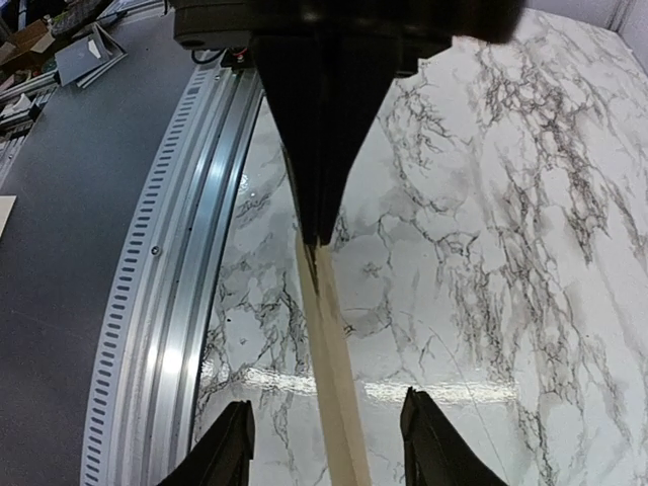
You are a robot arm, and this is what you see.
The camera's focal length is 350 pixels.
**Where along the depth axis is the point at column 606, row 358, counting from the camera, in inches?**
The distance from the camera to the point at column 606, row 358 is 9.8in.

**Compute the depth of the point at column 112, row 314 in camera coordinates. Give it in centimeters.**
Looking through the camera, the point at column 112, row 314 is about 33.0cm away.

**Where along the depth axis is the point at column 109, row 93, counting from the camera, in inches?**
In camera coordinates, the point at column 109, row 93 has a depth of 19.7in.

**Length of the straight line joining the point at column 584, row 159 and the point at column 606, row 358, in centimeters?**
The segment joining the point at column 584, row 159 and the point at column 606, row 358 has a length of 24.6cm.

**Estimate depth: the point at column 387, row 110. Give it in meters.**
The depth of the point at column 387, row 110 is 0.399m.

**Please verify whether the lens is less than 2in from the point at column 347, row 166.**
no

